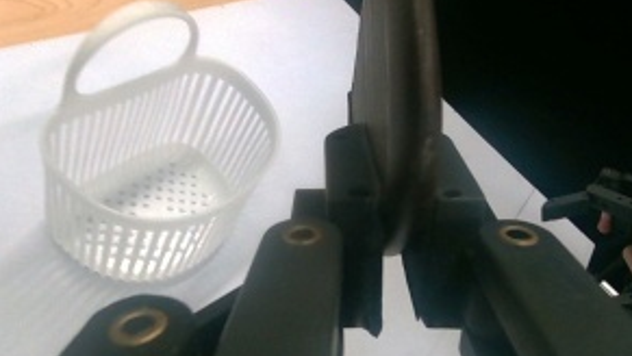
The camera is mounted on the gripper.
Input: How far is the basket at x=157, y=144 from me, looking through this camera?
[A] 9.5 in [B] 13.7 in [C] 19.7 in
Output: B
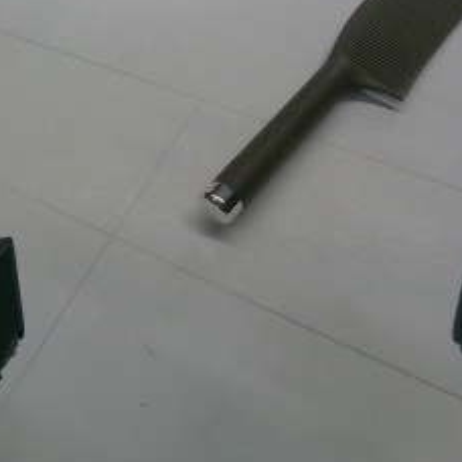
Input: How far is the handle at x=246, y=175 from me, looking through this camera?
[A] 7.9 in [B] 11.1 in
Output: A
